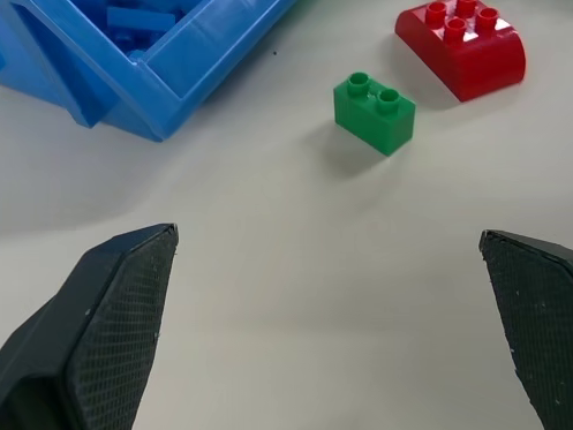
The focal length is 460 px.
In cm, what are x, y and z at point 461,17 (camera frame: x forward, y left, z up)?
(21.0, -8.2, 9.3)

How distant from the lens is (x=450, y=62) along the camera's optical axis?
0.203 m

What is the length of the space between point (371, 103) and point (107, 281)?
0.146m

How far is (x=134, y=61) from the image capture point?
0.183m

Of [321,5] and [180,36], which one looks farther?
[321,5]

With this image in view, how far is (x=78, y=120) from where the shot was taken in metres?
0.218

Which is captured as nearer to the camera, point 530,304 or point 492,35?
point 530,304

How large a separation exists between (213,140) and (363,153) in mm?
70

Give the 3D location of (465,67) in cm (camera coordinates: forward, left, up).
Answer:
(19.8, -7.9, 6.5)

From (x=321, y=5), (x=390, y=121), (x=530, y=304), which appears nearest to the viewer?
(x=530, y=304)

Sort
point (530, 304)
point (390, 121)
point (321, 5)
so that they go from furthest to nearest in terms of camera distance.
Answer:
point (321, 5), point (390, 121), point (530, 304)

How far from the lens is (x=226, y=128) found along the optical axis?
0.710 feet

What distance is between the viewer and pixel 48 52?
19.1 centimetres

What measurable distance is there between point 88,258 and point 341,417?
8.6 cm

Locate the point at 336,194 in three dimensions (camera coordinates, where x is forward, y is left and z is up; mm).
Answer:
(184, -20, 8)

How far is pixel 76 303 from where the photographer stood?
6.6cm

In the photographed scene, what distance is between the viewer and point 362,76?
193mm

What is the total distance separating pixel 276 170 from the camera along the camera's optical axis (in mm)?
196

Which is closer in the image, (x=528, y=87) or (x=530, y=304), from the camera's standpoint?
(x=530, y=304)

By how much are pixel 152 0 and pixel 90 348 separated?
244mm

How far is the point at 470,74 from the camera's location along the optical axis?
19.8 centimetres

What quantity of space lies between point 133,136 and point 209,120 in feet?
0.125

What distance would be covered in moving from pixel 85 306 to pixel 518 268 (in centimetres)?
7.6
